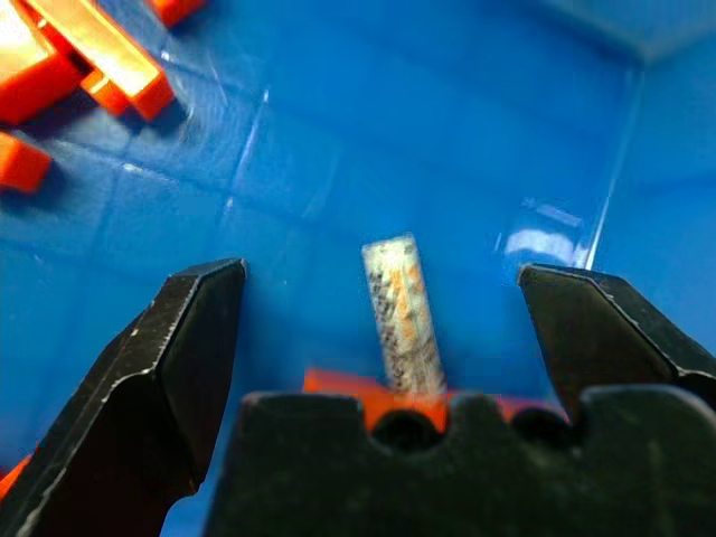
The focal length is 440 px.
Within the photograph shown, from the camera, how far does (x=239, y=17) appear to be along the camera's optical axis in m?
0.107

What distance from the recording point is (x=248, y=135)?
0.353ft

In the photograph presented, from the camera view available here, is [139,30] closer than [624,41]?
Yes

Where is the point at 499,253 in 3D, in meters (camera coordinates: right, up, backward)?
(0.041, 0.004, -0.123)

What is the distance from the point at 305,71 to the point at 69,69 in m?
0.052

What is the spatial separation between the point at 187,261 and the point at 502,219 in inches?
3.32

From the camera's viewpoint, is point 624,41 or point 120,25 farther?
point 624,41

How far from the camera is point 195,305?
0.236ft

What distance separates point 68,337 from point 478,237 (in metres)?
0.103

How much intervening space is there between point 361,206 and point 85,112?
0.067m

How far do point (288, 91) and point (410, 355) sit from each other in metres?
0.071

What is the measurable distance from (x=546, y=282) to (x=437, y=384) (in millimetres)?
34

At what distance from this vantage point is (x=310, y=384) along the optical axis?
0.348 ft

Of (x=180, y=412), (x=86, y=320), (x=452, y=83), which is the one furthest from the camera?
(x=452, y=83)

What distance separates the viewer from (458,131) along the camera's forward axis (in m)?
0.121

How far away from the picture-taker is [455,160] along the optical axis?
0.396 feet

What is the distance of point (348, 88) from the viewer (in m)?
0.114

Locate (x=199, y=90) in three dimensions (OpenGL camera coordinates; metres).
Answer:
(-0.036, 0.042, -0.105)

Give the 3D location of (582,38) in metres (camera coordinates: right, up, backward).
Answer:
(0.067, 0.067, -0.127)

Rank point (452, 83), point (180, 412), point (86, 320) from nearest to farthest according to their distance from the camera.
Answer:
point (180, 412) < point (86, 320) < point (452, 83)

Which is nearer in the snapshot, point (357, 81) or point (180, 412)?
point (180, 412)

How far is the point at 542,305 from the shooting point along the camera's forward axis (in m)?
0.095

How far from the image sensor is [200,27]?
0.105 m
